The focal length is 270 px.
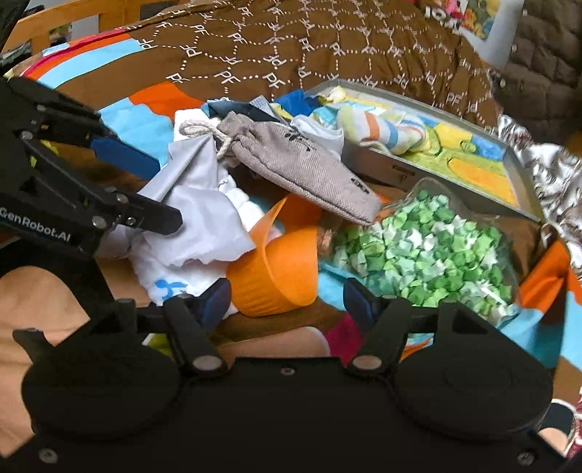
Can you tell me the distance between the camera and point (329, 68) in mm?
453

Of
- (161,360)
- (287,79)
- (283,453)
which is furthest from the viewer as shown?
(287,79)

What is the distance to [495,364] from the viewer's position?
4.6 centimetres

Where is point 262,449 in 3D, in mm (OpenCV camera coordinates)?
(-6, 35, 33)

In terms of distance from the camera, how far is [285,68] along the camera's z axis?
43.8 centimetres

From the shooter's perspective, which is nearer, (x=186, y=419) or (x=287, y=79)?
(x=186, y=419)

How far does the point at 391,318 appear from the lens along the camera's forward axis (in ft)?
0.269

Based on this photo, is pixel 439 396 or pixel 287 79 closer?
pixel 439 396

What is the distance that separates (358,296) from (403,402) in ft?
0.229

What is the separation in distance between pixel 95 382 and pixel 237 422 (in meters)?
0.034

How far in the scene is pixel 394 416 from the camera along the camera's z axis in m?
0.040

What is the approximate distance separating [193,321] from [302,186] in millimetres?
143

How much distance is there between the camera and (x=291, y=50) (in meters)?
0.449

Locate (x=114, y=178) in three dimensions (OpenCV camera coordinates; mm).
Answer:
(-194, -58, 235)

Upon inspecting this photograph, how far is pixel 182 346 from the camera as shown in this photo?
63mm

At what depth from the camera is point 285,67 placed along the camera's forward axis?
1.438 ft

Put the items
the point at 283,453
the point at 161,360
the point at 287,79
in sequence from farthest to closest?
the point at 287,79 → the point at 161,360 → the point at 283,453

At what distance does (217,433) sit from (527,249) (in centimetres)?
31.2

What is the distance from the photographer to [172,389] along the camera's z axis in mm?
44

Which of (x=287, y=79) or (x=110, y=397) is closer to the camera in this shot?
(x=110, y=397)

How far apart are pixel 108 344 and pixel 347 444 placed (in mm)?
60

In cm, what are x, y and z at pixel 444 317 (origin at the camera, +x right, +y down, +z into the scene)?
(4.9, 2.8, 7.7)
